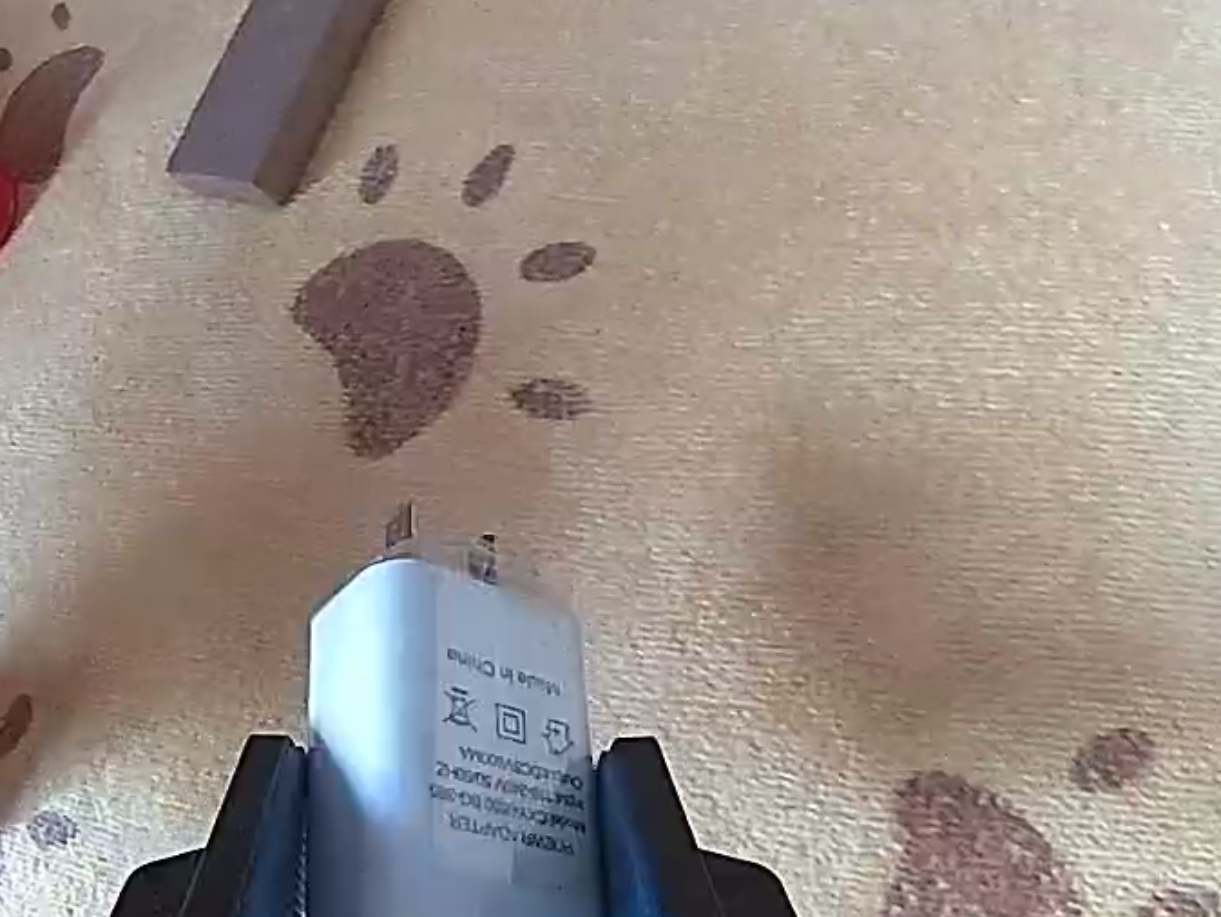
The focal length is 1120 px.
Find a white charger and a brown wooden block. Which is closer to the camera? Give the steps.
White charger: at (450, 801), depth ≈ 9.8 cm
Brown wooden block: at (298, 40), depth ≈ 22.6 cm
Comparison: 9.8 < 22.6
Closer to the camera: white charger
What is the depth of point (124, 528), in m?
0.228
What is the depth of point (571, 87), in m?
0.210
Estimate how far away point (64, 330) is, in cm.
25.2
